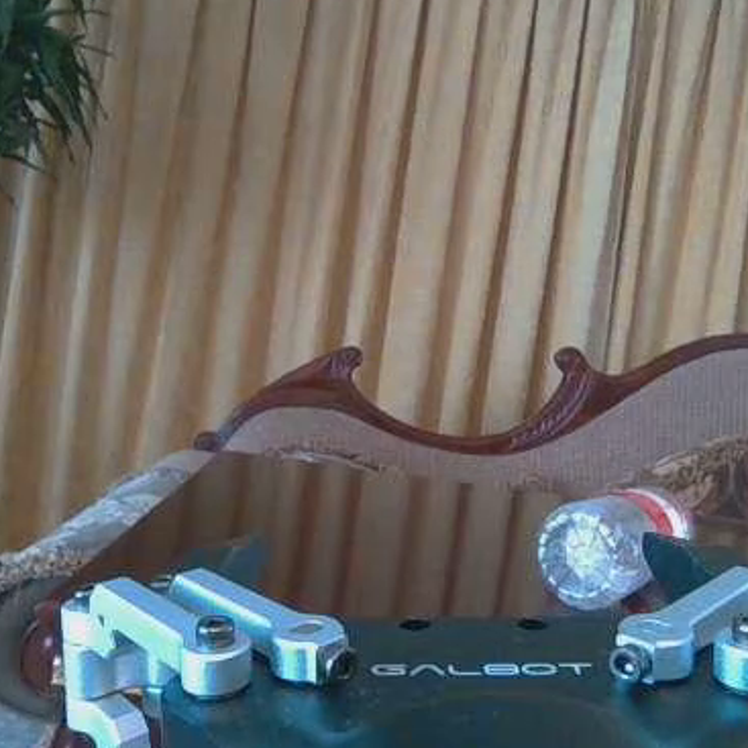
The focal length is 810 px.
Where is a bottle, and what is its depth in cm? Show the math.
Position in the image: (590, 537)
Endpoints: (571, 503), (647, 579)
Apparent size = √((647 − 571)² + (579 − 503)²) = 107 px
Physical size ≈ 6.6 cm
Distance from the camera = focal length × physical size ÷ apparent size = 810 × 6.6 ÷ 107 = 50.0 cm
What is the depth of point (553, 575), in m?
0.479
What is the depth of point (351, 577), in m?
0.491
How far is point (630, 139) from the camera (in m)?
2.557
